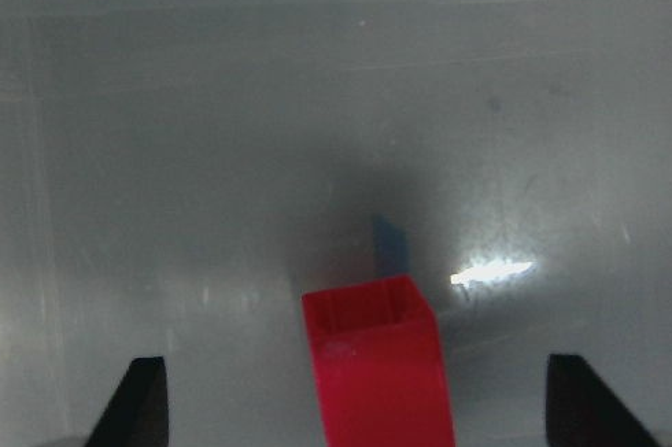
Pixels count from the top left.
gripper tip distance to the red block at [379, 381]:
0.9 cm
